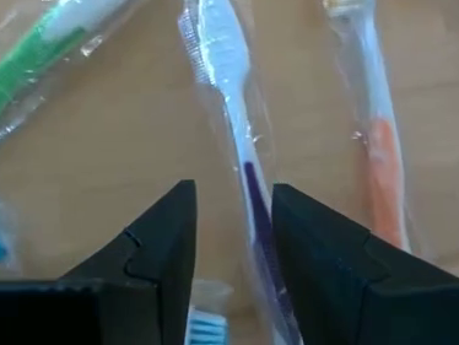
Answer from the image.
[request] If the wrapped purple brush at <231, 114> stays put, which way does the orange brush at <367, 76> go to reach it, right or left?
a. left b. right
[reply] a
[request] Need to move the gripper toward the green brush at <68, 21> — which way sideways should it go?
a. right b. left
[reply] b
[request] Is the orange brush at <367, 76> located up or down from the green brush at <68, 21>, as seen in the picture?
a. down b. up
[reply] a
